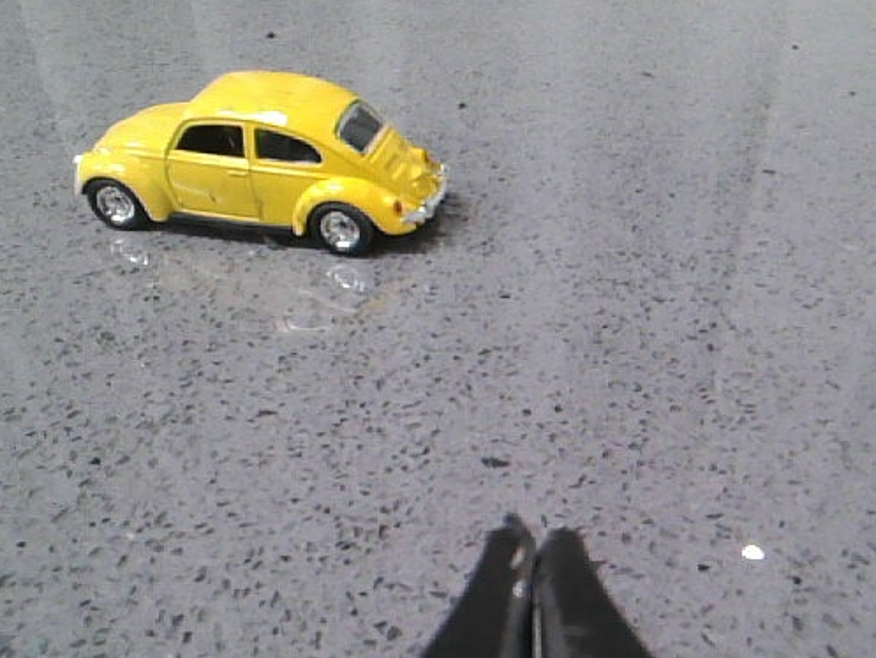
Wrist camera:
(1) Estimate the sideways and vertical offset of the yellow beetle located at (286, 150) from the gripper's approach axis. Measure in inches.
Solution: You'd move 2.7in to the left and 1.5in up.
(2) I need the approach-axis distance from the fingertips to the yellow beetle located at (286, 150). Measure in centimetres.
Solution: Close to 15.3cm.
